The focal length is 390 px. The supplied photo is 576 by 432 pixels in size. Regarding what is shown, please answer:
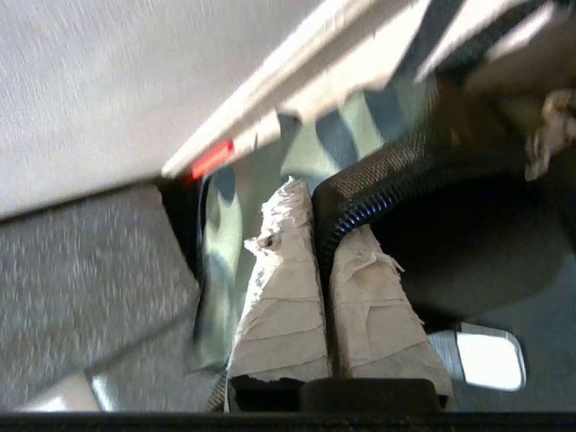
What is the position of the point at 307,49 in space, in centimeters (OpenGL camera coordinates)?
(1.7, 15.3, -35.4)

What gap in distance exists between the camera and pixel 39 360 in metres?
0.569

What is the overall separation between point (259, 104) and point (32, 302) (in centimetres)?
45.9

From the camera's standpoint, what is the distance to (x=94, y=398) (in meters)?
0.621

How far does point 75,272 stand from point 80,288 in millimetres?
27

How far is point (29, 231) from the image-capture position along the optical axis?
1.952 ft

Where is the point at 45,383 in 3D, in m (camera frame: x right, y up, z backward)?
(-0.366, -0.254, -0.570)

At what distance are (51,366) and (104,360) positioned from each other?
8.1cm

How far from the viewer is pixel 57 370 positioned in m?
0.580

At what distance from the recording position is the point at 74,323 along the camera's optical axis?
602mm

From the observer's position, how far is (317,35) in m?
0.333

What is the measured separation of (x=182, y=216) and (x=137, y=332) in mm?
225

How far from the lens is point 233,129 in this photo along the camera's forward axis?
0.539 m

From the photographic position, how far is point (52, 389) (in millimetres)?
593

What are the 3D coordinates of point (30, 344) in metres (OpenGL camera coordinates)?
(-0.387, -0.193, -0.566)

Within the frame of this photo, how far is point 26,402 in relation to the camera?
55.6 cm
